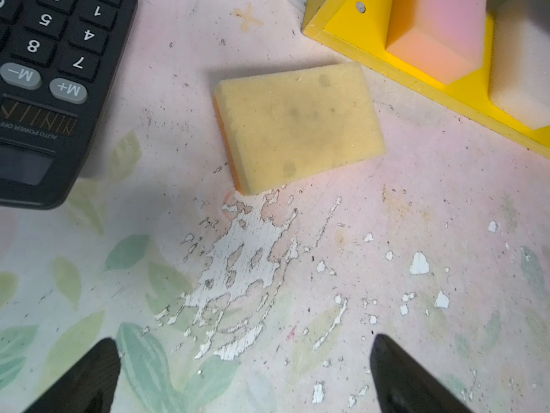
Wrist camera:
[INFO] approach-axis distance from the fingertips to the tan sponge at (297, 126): 4.9 in
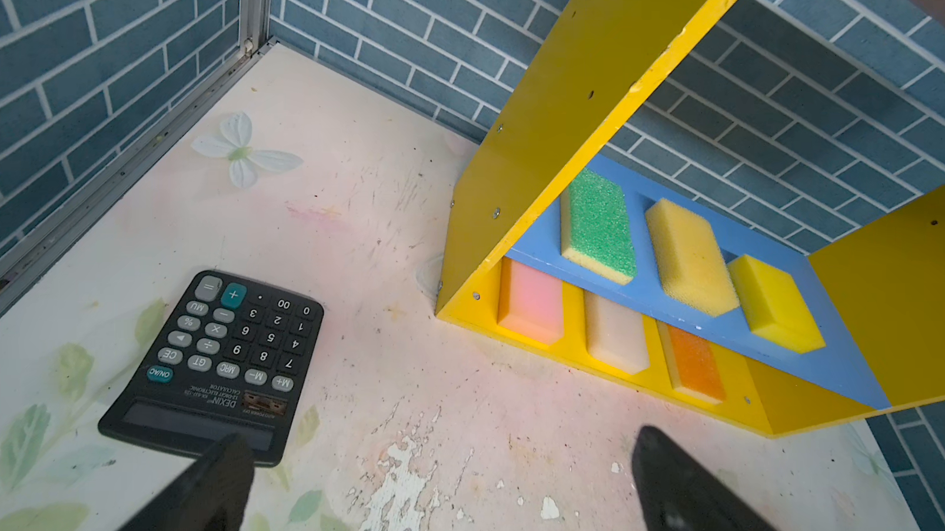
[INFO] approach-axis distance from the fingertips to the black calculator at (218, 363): 7.0 in
